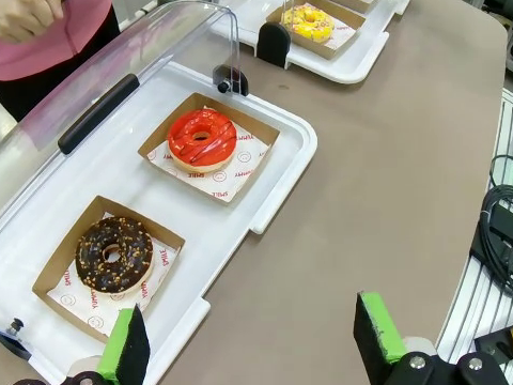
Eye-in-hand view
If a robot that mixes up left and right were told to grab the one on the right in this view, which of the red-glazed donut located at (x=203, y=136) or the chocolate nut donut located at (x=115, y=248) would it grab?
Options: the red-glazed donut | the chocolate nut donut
the chocolate nut donut
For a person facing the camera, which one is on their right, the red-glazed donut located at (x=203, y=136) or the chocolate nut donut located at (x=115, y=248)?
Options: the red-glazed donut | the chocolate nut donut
the chocolate nut donut
